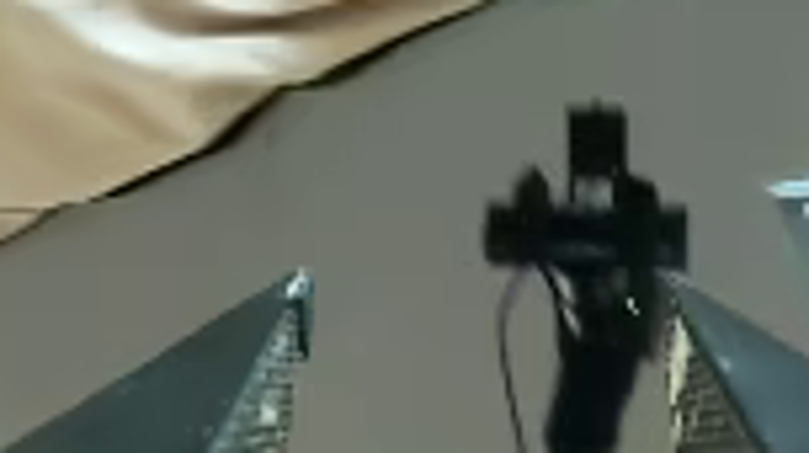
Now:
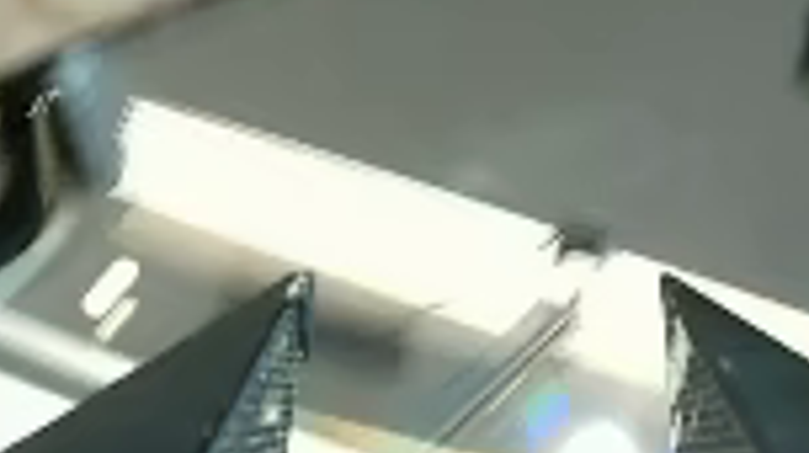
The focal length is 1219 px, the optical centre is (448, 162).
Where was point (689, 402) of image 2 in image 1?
on the gripper
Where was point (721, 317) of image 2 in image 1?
on the gripper
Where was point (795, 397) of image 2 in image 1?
on the gripper
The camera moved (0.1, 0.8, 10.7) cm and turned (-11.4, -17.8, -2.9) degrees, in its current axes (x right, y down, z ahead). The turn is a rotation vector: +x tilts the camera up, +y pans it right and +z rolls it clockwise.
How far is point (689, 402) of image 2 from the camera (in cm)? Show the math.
In image 1: it moves with the camera, so can't triangulate
Depth by eye ≈ 15.5 cm
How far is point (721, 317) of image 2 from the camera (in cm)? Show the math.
In image 1: it moves with the camera, so can't triangulate
Depth by eye ≈ 15.2 cm
